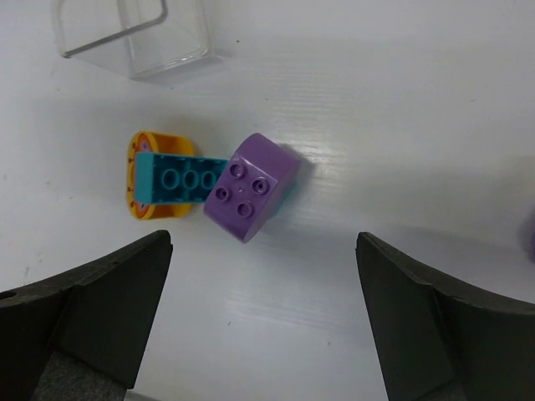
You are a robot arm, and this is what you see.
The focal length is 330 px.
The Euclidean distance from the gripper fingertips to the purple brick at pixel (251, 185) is four centimetres.
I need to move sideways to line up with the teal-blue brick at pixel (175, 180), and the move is six centimetres to the left.
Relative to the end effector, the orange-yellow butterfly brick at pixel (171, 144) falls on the left.
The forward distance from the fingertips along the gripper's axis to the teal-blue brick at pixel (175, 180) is six centimetres.
